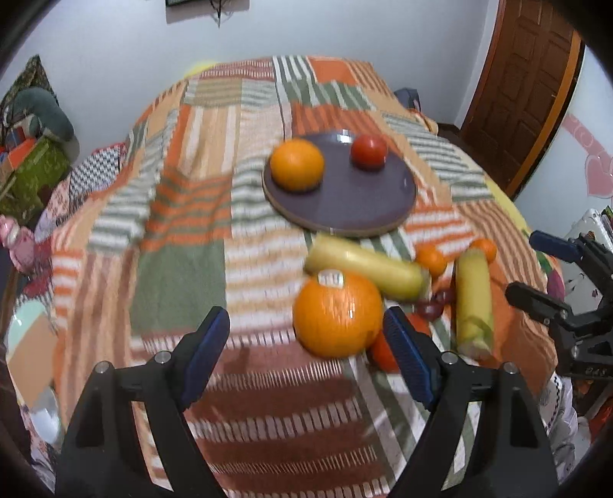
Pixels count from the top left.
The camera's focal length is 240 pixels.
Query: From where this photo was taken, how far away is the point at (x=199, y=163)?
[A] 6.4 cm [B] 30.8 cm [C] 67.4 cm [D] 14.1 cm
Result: B
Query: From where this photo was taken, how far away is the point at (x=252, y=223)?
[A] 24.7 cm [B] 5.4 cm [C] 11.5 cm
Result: A
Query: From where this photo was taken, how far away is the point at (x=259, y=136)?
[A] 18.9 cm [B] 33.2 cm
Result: B
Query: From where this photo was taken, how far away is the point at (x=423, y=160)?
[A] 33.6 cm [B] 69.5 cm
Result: A
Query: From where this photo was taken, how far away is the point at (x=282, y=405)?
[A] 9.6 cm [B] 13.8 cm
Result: B
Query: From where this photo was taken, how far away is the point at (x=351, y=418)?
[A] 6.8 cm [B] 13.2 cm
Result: B
